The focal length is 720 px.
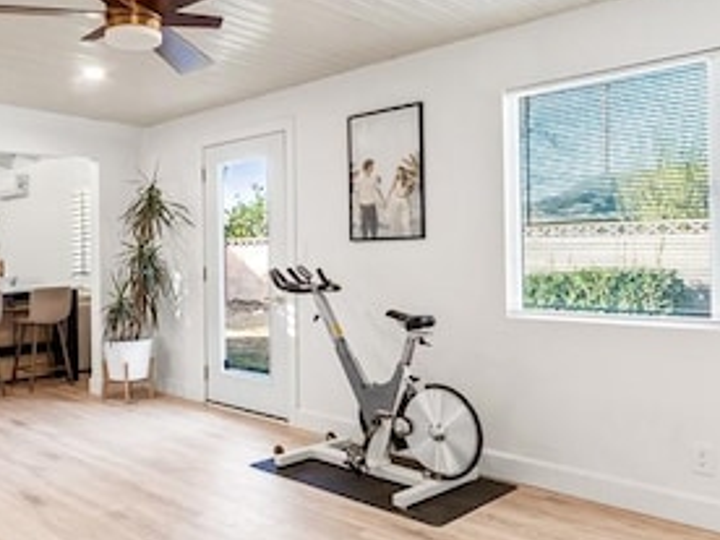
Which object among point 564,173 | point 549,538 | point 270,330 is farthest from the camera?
point 270,330

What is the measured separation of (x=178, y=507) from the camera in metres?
3.46

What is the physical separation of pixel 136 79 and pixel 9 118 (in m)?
1.46

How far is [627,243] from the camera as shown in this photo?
12.7 feet

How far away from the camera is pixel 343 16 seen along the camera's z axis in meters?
3.67

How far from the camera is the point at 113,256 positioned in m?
6.15

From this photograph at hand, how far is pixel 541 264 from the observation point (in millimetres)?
4162

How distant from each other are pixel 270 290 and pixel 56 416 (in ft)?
6.25

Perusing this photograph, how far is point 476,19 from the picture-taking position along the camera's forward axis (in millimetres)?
3884

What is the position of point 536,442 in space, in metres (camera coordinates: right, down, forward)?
(0.87, 0.89, 4.05)

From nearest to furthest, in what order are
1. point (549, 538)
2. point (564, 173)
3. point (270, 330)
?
point (549, 538), point (564, 173), point (270, 330)

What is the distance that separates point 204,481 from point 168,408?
1901 millimetres

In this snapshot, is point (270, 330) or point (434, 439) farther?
point (270, 330)

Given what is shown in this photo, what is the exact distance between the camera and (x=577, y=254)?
404cm

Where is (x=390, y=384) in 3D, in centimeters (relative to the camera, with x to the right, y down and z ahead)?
(13, 63, 412)

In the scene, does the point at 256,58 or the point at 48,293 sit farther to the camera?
the point at 48,293

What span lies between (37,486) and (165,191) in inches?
122

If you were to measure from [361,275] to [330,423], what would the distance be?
1051 mm

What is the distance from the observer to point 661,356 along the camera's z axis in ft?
12.1

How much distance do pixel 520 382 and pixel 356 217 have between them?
56.5 inches

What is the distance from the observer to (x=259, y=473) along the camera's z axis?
13.3 ft

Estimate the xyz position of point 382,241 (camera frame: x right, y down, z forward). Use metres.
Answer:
(0.10, -0.19, 4.64)

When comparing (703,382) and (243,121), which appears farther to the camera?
(243,121)
